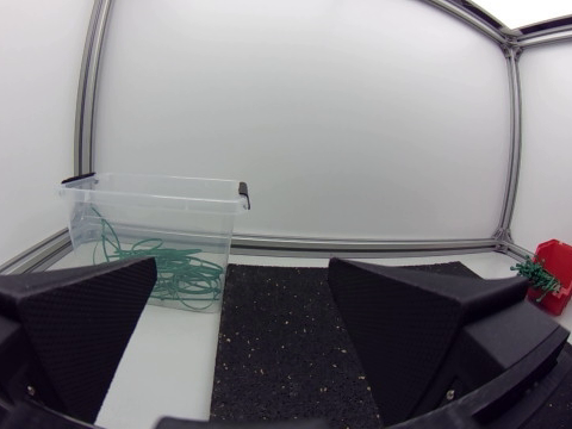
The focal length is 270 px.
The bin near (159,232) and the spot at pixel (141,98) sit about 40.1 centimeters from each other.
Between the bin near (159,232) and the spot at pixel (347,246), the greater distance from the camera belongs to the spot at pixel (347,246).
The spot at pixel (409,54) and the spot at pixel (124,213) are 76.4 centimeters apart.
